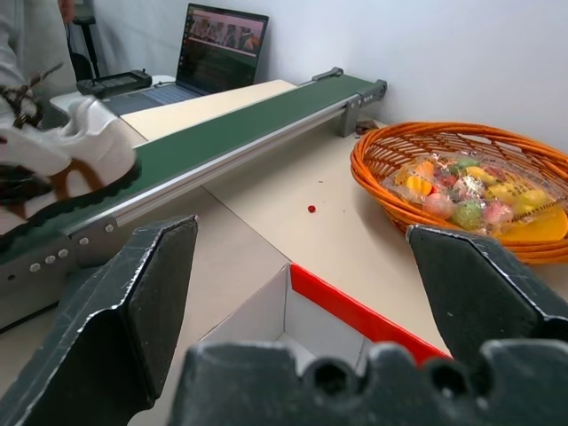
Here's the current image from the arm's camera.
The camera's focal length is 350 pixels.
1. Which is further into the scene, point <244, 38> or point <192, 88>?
point <192, 88>
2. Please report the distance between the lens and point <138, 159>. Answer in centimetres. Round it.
38 cm
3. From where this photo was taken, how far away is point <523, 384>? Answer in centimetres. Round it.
5 cm
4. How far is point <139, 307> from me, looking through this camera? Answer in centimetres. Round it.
6 cm
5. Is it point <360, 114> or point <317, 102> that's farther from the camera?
point <360, 114>
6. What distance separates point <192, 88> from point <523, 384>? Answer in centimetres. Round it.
106 cm
